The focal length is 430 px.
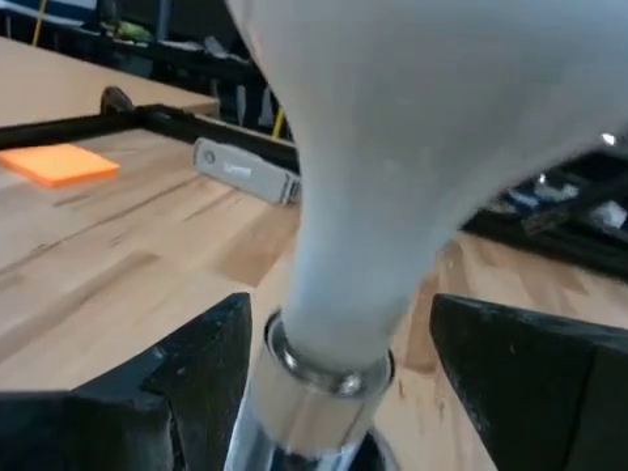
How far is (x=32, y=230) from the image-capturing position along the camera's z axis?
27.3 cm

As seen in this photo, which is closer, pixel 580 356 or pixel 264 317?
pixel 580 356

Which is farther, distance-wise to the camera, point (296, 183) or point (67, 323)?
point (296, 183)

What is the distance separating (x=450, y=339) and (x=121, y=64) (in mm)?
2197

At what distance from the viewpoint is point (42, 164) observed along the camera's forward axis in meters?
0.36

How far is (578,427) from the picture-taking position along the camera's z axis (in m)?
0.07

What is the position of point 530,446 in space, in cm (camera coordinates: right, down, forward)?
(3.7, 3.6, 7.4)

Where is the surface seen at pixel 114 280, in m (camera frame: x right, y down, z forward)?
(-0.121, 0.027, 0.250)

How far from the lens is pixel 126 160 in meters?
0.44

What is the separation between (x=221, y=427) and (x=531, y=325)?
0.06 m

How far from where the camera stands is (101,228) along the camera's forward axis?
0.30m

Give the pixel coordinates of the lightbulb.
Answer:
[420,170]

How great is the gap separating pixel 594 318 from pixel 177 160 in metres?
0.45

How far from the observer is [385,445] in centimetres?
19.6

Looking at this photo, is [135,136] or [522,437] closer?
[522,437]

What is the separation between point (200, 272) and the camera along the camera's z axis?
0.28 m

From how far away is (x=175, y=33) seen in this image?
6.696ft

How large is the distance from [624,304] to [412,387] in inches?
12.96
